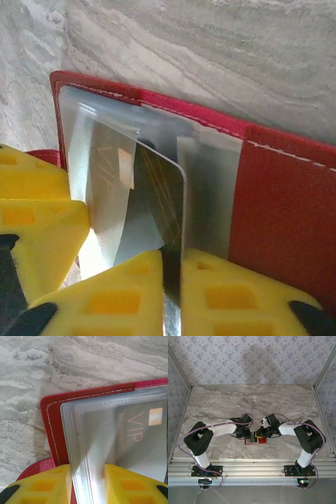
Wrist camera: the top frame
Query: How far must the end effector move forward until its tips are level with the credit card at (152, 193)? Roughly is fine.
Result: approximately 0.01 m
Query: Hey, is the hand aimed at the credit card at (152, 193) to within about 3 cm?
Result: yep
